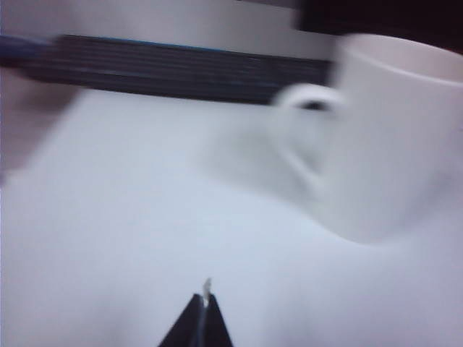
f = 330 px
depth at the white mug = 0.171 m
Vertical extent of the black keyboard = 0.025 m
